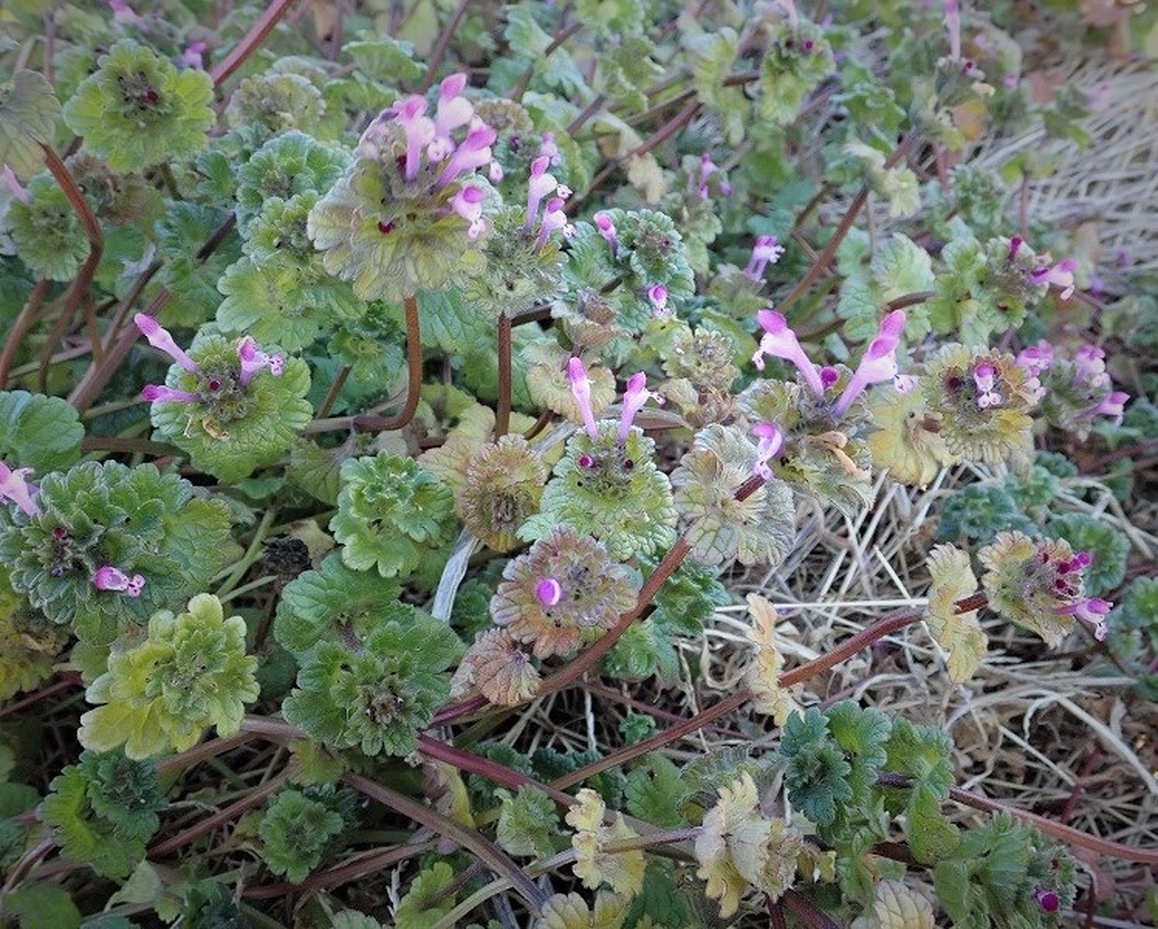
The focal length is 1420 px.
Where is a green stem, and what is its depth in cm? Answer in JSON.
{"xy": [454, 835], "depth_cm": 20.5}
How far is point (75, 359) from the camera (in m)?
0.264
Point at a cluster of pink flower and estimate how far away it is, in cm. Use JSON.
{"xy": [829, 375], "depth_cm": 18.8}
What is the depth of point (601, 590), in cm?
18.5
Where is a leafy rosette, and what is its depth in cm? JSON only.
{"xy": [174, 683], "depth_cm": 18.5}
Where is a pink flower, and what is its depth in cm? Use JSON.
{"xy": [875, 361], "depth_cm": 18.3}
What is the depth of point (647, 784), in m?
0.215
